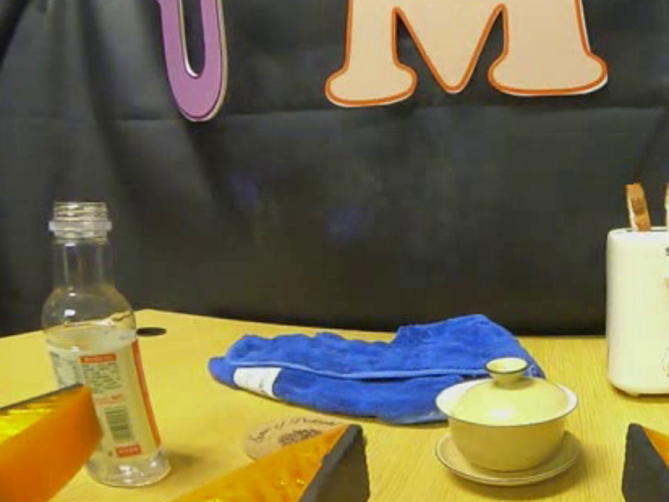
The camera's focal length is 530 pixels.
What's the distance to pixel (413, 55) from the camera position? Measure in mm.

I'd say 642 mm.

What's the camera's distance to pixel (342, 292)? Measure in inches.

30.7 in or so.

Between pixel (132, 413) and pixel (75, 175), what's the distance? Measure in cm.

I'd say 76.7 cm.

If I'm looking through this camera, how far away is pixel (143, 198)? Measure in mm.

It's roughly 888 mm from the lens.

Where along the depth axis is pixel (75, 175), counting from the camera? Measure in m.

About 0.918 m.

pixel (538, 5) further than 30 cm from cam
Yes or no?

Yes.

